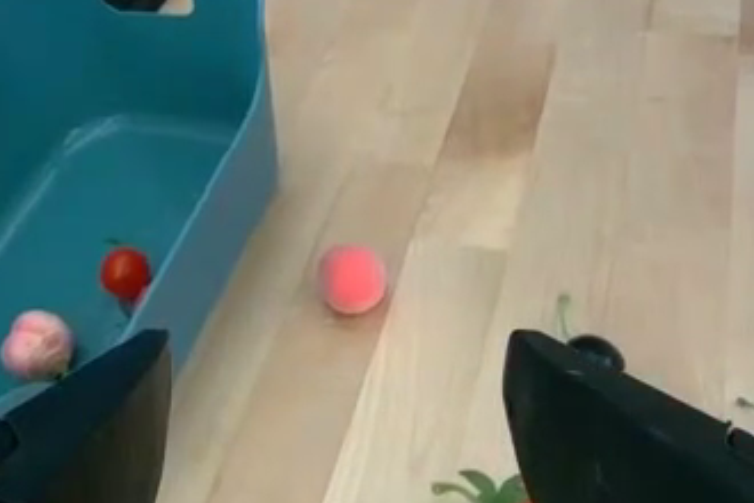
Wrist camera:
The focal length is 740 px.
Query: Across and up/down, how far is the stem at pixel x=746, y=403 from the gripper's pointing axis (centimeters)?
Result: Right by 17.6 cm and down by 10.3 cm.
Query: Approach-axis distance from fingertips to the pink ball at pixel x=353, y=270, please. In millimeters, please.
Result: 222 mm.
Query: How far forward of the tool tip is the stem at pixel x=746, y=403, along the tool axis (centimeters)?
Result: 15.3 cm.
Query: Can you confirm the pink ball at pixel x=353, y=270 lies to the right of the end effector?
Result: Yes.
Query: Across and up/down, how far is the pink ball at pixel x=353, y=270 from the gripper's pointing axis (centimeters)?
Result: Right by 2.7 cm and down by 7.5 cm.
